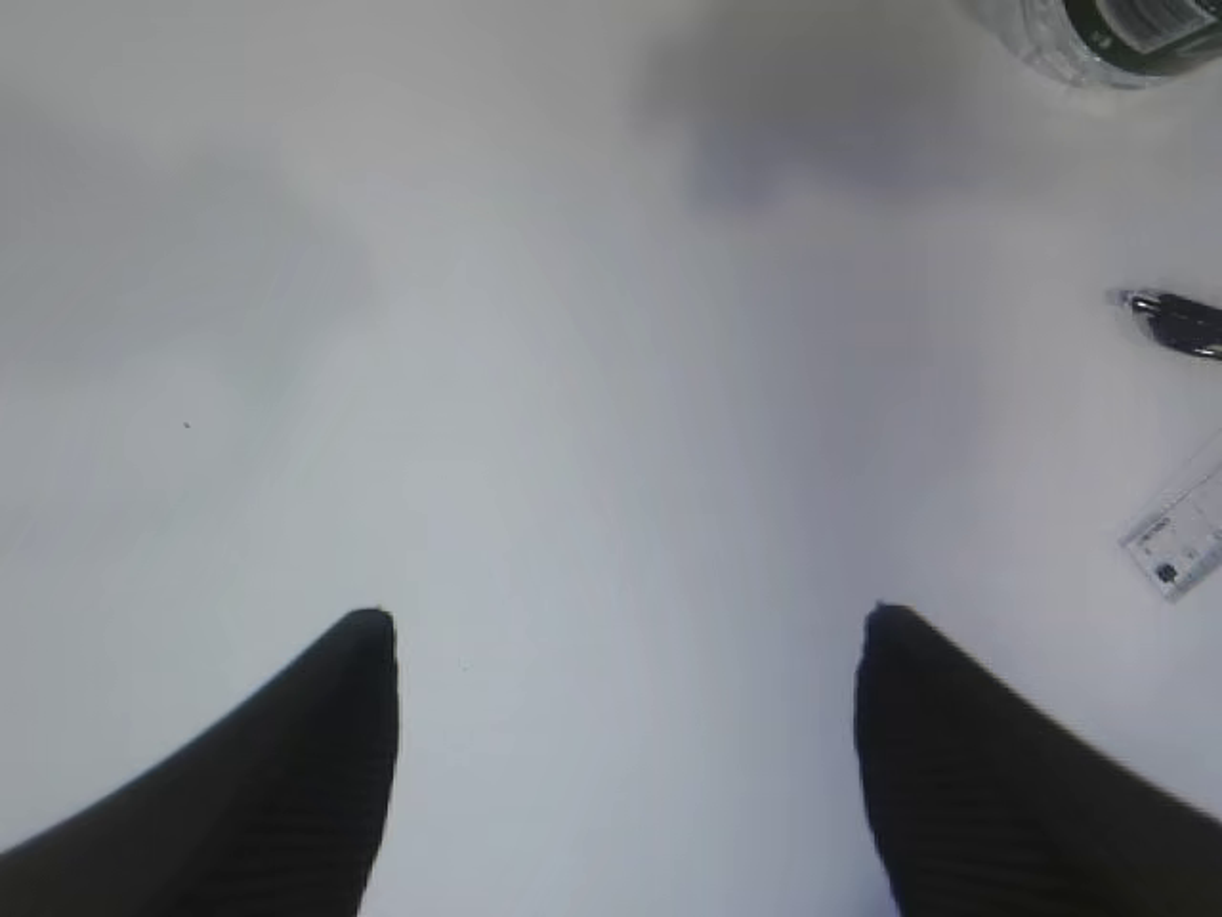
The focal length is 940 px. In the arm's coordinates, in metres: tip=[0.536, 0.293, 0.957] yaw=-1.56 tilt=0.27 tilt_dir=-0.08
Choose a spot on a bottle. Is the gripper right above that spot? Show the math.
Bottle: at (1093, 42)
Going straight down, the gripper lands at: (607, 467)
Gap right in the picture ≈ 0.133 m
Gap up in the picture ≈ 0.125 m
Picture right, in the arm's axes = (cos(yaw), sin(yaw)) = (cos(-1.56), sin(-1.56)) = (0.011, -1.000)
Picture up, in the arm's axes = (-sin(yaw), cos(yaw)) = (1.000, 0.011)
Move = gap right × picture right + gap up × picture up = 0.133 × (0.011, -1.000) + 0.125 × (1.000, 0.011) = (0.126, -0.132) m
Target = tip + move = (0.536, 0.293) + (0.126, -0.132) = (0.662, 0.161) m
Distance to move = √(0.126² + (-0.132)²) = 0.182 m
Lined up (within 0.02 m)? 0.182 ≥ 0.02, so no
